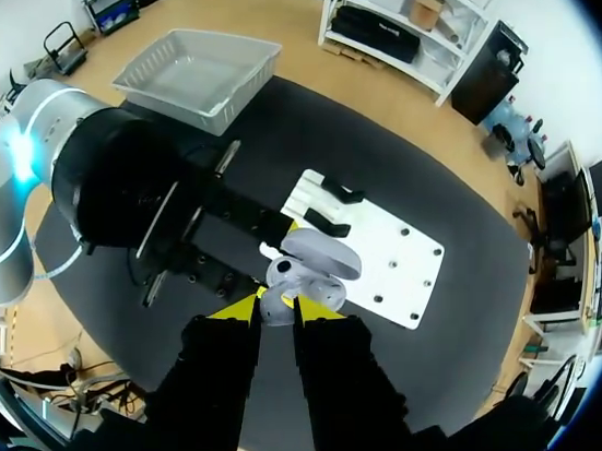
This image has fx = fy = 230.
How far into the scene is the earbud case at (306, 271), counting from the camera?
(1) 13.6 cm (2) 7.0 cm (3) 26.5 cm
1
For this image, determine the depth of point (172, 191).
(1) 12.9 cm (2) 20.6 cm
1
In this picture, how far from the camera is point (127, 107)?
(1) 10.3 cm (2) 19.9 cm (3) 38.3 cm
3
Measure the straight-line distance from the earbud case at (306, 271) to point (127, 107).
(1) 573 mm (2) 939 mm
1
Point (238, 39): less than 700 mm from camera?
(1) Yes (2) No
1
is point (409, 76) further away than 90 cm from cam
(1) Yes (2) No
1
